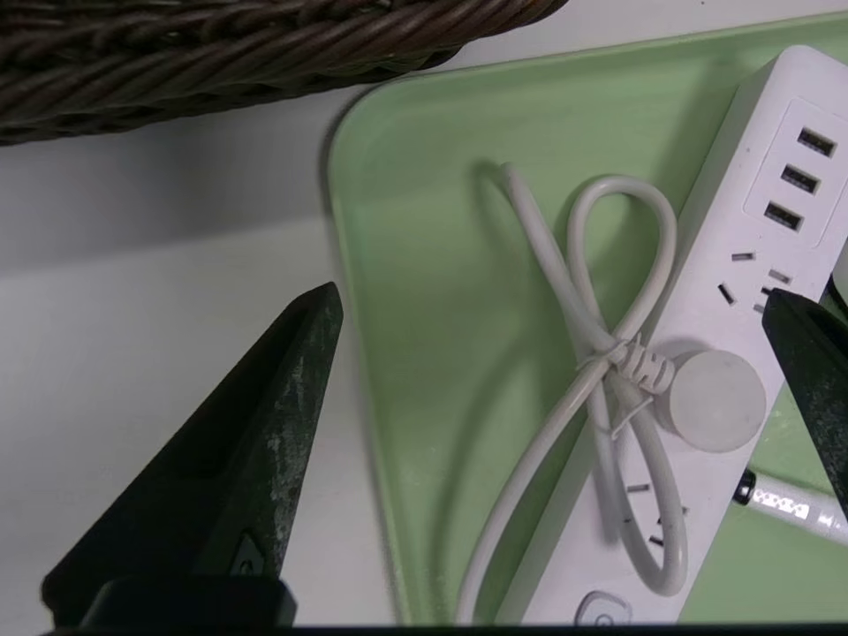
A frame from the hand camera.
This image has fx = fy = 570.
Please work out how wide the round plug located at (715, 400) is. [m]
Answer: 0.030
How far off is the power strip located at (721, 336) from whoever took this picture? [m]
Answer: 0.188
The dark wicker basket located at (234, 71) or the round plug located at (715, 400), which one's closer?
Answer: dark wicker basket
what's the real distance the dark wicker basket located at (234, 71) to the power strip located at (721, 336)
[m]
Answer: 0.157
